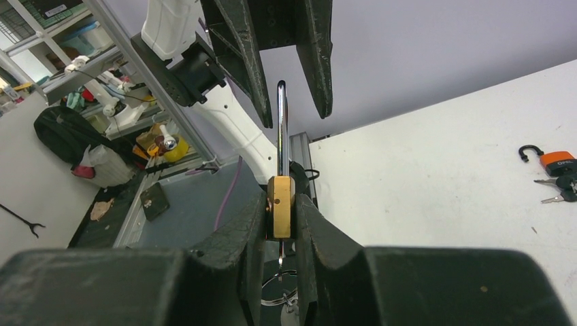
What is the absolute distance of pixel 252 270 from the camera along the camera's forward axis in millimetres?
74

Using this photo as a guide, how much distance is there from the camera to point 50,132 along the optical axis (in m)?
2.154

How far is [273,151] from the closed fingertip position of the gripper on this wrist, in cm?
40.3

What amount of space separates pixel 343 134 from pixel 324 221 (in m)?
0.731

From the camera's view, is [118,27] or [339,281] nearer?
[339,281]

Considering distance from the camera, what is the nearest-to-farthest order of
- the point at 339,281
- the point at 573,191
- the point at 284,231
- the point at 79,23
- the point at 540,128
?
the point at 339,281, the point at 284,231, the point at 573,191, the point at 540,128, the point at 79,23

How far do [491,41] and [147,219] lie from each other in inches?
40.00

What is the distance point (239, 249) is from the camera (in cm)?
7.5

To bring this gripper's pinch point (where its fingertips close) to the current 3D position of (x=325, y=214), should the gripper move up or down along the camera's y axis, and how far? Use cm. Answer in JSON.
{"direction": "down", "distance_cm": 9.6}

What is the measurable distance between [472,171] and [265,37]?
558 mm

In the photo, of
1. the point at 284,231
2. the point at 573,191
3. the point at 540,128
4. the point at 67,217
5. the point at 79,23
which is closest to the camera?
the point at 284,231

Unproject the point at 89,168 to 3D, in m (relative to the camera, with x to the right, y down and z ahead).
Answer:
(-1.581, 0.045, 2.349)

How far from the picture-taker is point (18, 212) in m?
1.954

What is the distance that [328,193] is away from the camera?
68.5 centimetres

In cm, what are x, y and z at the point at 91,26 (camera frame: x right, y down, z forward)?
(-169.6, -118.9, 253.8)

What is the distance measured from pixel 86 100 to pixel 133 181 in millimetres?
757

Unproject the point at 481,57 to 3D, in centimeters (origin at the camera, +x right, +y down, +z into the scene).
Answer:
(48.8, -26.4, 73.1)

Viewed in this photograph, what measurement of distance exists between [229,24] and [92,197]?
2.900 metres

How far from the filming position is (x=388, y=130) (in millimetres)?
763

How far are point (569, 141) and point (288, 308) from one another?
2.015ft

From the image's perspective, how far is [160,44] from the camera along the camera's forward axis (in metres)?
0.424

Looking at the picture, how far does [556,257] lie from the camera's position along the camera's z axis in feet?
1.429

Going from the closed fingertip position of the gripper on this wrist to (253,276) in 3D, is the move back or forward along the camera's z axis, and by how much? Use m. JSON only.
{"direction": "back", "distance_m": 0.073}

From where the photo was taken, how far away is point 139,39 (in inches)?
17.21

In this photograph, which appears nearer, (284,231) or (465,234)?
(284,231)

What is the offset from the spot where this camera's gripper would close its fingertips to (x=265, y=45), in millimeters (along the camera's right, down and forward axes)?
(-11, -100, 56)

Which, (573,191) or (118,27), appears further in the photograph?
(118,27)
